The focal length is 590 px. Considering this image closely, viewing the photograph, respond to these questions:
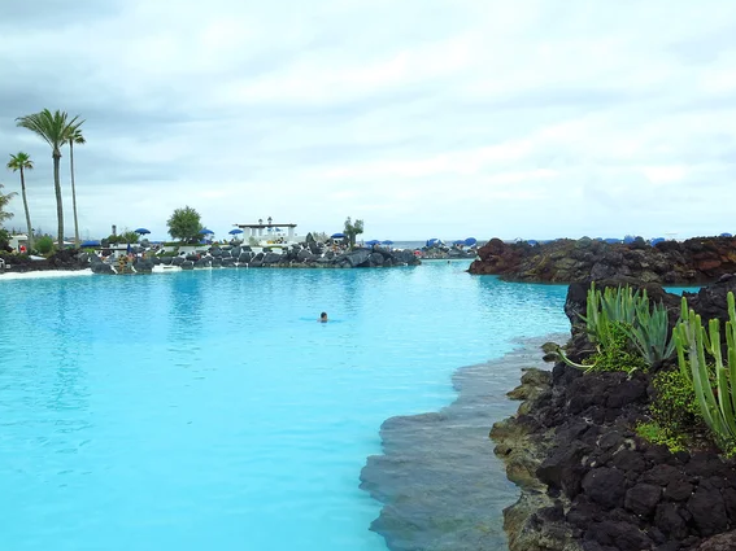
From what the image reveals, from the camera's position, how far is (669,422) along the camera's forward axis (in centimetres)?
632

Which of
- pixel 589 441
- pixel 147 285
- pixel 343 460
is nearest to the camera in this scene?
pixel 589 441

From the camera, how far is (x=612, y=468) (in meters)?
5.51

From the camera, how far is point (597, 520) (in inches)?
207

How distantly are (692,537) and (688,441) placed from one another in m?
1.51

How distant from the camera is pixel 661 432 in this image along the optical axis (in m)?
6.08

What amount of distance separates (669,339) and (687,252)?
39.7 m

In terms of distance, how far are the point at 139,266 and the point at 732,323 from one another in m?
53.2

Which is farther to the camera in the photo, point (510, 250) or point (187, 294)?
point (510, 250)

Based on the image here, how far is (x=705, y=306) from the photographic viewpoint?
364 inches

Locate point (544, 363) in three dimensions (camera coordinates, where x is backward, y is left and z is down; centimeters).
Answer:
(-1538, -461, 231)

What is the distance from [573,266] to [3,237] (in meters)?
57.8

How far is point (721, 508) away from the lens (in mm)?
4614

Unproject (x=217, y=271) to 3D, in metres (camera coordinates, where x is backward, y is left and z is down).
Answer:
(-57.20, 14.70, -0.38)

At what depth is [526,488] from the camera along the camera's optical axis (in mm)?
7388

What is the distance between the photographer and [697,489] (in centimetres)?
483

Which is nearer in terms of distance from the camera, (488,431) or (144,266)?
(488,431)

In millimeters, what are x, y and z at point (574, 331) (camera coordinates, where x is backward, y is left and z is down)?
(-14960, -5241, 1418)

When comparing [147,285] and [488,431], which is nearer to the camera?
[488,431]

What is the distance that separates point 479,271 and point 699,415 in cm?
4910

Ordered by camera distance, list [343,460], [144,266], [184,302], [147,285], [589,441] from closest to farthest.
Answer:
1. [589,441]
2. [343,460]
3. [184,302]
4. [147,285]
5. [144,266]

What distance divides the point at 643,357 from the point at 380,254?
5984 cm

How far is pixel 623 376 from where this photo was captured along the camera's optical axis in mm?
8001
